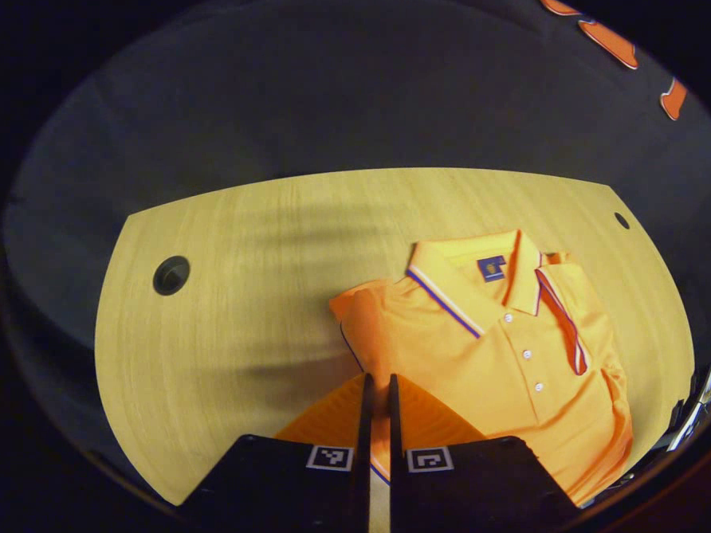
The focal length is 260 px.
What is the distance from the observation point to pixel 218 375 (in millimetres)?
202

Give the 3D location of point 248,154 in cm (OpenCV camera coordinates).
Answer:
(-14.6, -16.8, 28.9)

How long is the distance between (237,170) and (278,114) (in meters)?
0.113

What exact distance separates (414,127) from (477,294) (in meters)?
0.250

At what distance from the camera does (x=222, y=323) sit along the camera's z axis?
9.10 inches

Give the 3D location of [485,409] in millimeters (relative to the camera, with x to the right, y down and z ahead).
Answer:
(114, 147, 173)

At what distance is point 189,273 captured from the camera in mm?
262

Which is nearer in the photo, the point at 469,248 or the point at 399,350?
the point at 399,350

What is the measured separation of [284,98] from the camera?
21.8cm

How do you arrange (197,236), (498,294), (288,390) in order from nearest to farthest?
(288,390) < (498,294) < (197,236)

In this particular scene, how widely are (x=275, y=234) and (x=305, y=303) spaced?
0.106 meters

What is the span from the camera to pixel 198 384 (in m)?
0.194

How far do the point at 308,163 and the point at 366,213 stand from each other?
0.122m

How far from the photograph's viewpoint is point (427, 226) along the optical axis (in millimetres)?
300

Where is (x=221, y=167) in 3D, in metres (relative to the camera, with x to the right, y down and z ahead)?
(-0.190, -0.156, 0.296)

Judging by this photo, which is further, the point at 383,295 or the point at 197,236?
the point at 197,236

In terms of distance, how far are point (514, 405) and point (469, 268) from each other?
6.89 inches

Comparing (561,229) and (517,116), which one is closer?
(517,116)

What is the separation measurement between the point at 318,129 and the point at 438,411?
1.094ft

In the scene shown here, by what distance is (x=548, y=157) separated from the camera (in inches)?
13.25

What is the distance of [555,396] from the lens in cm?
16.8

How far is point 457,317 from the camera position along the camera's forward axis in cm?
22.6

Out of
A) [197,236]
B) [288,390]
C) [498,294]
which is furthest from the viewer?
[197,236]
